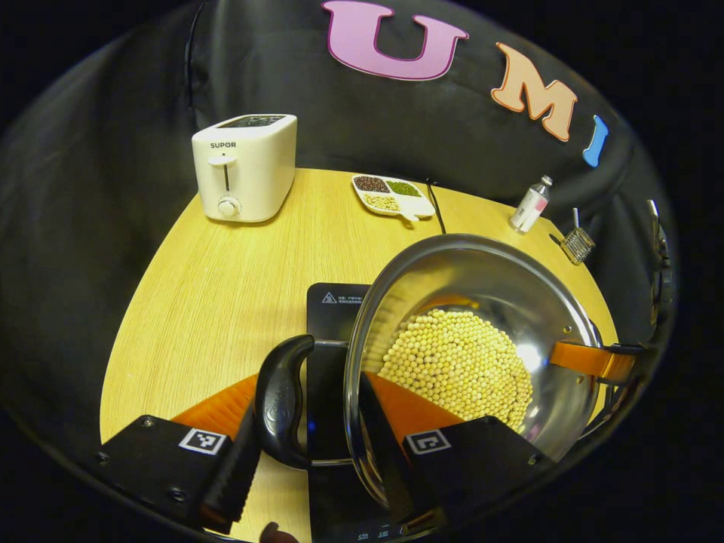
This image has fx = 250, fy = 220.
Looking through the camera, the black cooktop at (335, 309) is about 21 centimeters away.
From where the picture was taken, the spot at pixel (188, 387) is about 16 centimeters away.
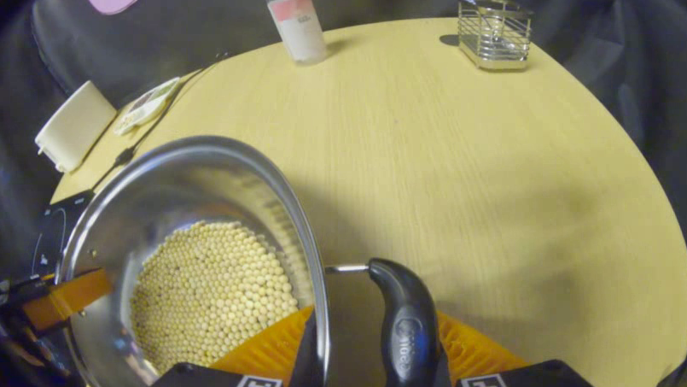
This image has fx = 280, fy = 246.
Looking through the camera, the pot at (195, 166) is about 19 centimeters away.
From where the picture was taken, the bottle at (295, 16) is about 30 centimeters away.
